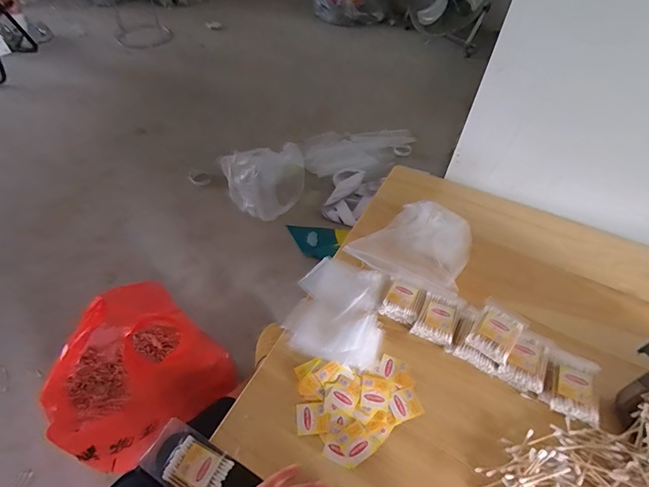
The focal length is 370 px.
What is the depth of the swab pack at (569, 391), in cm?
51.0
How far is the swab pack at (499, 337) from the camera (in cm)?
54.2
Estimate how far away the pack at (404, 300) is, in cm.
59.6
